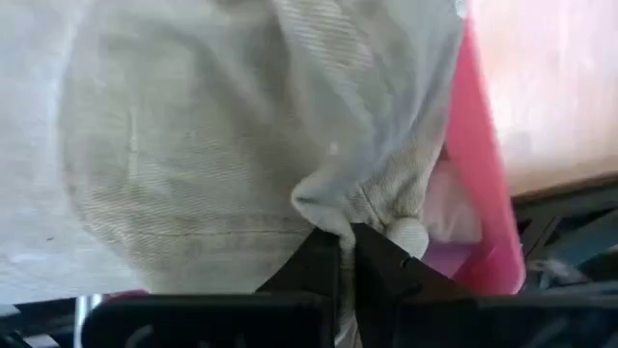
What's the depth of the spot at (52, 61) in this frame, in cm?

About 13.9 cm.

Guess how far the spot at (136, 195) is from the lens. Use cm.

About 13.5 cm.

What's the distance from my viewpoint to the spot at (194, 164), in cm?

About 13.1 cm.

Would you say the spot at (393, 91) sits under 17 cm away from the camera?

Yes.

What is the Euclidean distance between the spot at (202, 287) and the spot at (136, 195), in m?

About 0.048 m.

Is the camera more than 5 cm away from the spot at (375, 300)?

Yes.

